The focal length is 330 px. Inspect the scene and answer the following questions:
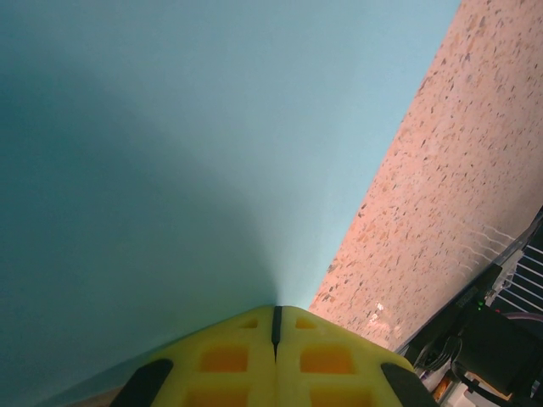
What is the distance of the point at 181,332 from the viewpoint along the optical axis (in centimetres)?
7.4

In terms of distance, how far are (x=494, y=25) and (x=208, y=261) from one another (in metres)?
0.112

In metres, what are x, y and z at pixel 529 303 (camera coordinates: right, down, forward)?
(0.432, 0.169, 0.546)

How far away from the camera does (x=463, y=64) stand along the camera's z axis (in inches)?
3.99

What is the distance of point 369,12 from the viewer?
6.4cm

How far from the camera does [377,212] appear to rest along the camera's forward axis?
0.109 m

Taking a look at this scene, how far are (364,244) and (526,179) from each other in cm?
23.8

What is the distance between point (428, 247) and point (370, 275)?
57 millimetres

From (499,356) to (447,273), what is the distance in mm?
125

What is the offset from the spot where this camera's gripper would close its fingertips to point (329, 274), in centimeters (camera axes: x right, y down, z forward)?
(1.8, -1.1, 1.4)

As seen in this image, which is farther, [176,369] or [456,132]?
[456,132]

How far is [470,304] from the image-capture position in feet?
1.038

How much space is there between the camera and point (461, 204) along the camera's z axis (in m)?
0.174

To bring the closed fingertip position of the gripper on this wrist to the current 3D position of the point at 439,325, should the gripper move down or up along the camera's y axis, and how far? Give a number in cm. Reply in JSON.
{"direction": "down", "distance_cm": 7.1}

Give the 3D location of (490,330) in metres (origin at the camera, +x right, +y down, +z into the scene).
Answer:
(0.200, 0.116, 0.298)

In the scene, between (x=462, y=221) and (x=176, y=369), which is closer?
(x=176, y=369)

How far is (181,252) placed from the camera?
0.062m

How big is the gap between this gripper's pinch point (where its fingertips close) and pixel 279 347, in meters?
0.025

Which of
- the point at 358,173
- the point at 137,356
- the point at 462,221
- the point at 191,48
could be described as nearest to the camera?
the point at 191,48

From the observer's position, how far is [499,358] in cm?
28.7

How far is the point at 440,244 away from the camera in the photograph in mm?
183

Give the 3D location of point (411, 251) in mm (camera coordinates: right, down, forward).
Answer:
(65, 23, 154)

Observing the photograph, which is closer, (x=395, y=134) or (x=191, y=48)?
(x=191, y=48)

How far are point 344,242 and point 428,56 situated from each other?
5.7 centimetres

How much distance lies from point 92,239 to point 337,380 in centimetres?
4.7

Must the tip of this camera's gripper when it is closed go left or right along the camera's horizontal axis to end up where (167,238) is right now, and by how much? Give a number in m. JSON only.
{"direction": "left", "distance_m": 0.020}

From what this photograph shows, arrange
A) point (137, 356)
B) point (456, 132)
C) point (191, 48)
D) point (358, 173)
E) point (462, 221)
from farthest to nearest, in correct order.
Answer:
point (462, 221) > point (456, 132) > point (358, 173) > point (137, 356) > point (191, 48)
